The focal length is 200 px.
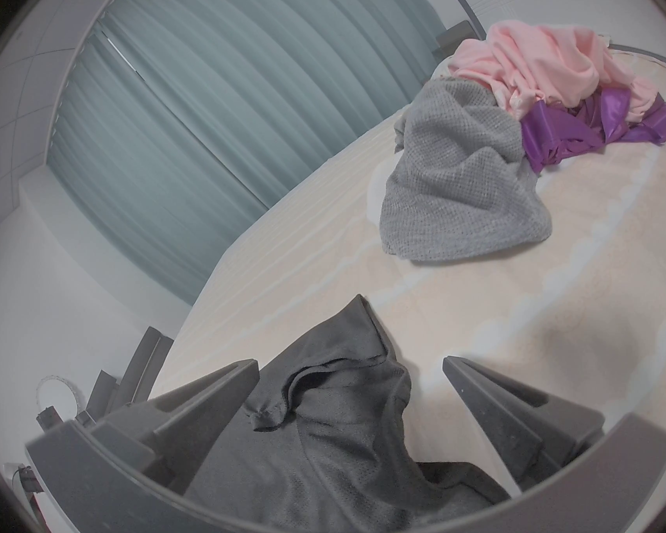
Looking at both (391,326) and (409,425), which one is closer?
(409,425)

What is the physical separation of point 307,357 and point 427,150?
0.602 ft

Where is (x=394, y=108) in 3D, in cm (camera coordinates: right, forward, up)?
(36.7, 101.1, 96.9)

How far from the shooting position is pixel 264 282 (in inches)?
14.78

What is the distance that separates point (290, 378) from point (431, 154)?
199mm

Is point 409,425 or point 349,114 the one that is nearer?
point 409,425

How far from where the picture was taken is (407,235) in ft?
0.50

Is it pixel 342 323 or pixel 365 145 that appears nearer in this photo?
pixel 342 323

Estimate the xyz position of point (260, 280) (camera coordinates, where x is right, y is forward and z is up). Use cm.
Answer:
(-14.5, 39.7, -2.8)

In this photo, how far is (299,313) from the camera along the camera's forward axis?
23.4cm

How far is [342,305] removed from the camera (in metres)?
0.19

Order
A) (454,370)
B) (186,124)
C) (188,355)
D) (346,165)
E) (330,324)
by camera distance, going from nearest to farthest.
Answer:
(454,370) < (330,324) < (188,355) < (346,165) < (186,124)

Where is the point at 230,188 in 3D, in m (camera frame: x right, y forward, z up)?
(-0.742, 1.311, 0.549)

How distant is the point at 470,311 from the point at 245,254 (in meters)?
0.71

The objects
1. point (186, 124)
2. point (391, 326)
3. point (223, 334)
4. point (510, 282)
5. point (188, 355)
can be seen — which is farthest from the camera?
point (186, 124)

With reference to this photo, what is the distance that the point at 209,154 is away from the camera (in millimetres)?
1147

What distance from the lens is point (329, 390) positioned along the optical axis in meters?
0.12

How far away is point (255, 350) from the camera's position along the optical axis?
0.808 feet

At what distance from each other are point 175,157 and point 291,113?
2.948ft

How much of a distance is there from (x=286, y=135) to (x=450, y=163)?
1.29m

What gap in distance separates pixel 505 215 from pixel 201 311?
2.626ft

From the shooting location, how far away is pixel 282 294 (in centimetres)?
29.3

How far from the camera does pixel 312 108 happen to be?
1.02 m
